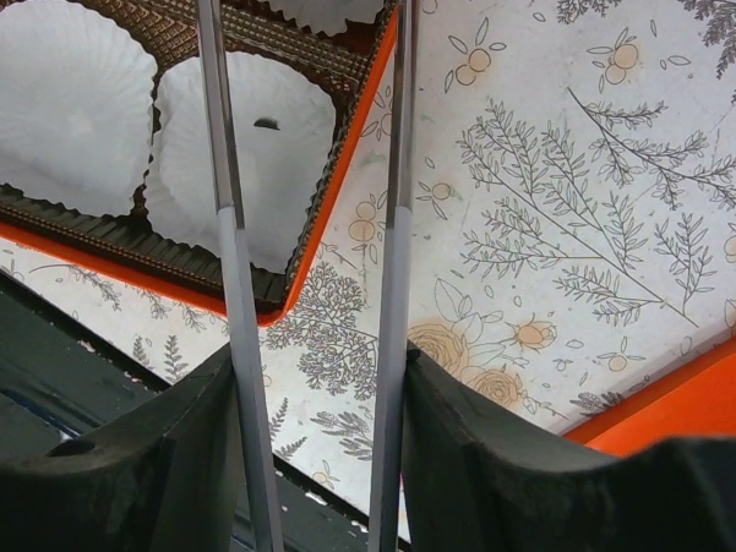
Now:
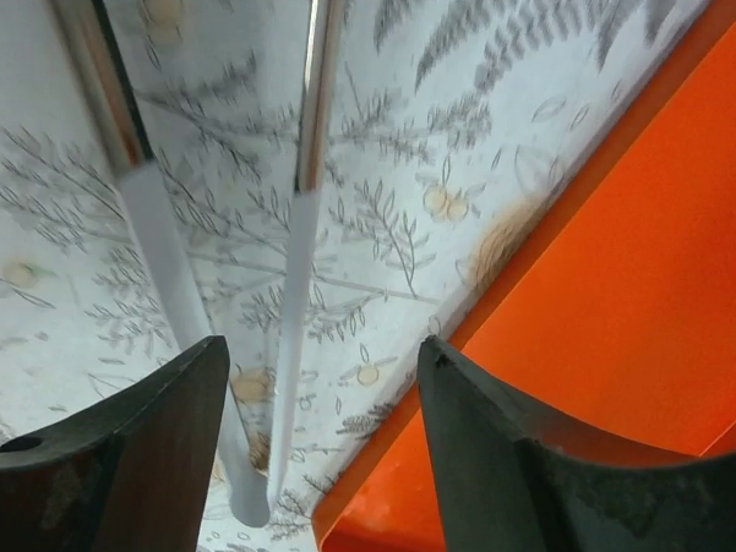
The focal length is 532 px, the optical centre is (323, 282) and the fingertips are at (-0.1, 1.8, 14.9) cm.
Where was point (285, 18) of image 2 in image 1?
[695, 87]
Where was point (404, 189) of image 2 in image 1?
[716, 229]
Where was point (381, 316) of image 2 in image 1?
[651, 319]
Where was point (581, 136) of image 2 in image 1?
out of view
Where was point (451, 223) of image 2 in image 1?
out of view
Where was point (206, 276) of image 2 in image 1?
[551, 238]
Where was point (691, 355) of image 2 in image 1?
out of view
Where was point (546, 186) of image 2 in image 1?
out of view
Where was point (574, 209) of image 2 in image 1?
out of view
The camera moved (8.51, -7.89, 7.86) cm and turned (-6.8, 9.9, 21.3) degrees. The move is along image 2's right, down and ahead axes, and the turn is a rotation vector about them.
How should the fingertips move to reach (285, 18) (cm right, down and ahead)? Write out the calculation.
Same point in image 1: (695, 87)
Lens distortion: small
With the camera's turn undone = (695, 87) rotated by (6.8, -9.9, -21.3) degrees = (491, -71)
Disparity in x = 491 - 285 = 206 px
Pixels from centre = 491 - 323 = 168 px
Depth = (focal length * move right - pixels from centre * move ahead) / disparity = (532 * 8.51 - 168 * 7.86) / 206 = (4527.32 - 1320.48) / 206 = 3206.84 / 206 = 15.6 cm
Right of the camera = (x - centre x) * depth / focal length = (285 - 323) * 15.6 / 532 = -1.1 cm
Down from the camera = (y - centre y) * depth / focal length = (18 - 282) * 15.6 / 532 = -7.7 cm
Offset = (right, down, depth) - fingertips = (-1.1, -7.7, 15.6) - (-0.1, 1.8, 14.9) = (-1.0, -9.5, 0.7) cm
Between the fingers? no
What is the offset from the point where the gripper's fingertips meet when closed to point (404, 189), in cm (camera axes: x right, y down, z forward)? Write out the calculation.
Same point in image 1: (716, 229)
Lens distortion: small
With the camera's turn undone = (716, 229) rotated by (6.8, -9.9, -21.3) degrees = (548, 59)
Disparity in x = 548 - 404 = 144 px
Pixels from centre = 548 - 323 = 225 px
Depth = (focal length * move right - pixels from centre * move ahead) / disparity = (532 * 8.51 - 225 * 7.86) / 144 = (4527.32 - 1768.5) / 144 = 2758.82 / 144 = 19.2 cm
Right of the camera = (x - centre x) * depth / focal length = (404 - 323) * 19.2 / 532 = 2.9 cm
Down from the camera = (y - centre y) * depth / focal length = (189 - 282) * 19.2 / 532 = -3.4 cm
Offset = (right, down, depth) - fingertips = (2.9, -3.4, 19.2) - (-0.1, 1.8, 14.9) = (3.0, -5.2, 4.3) cm
Between the fingers? no
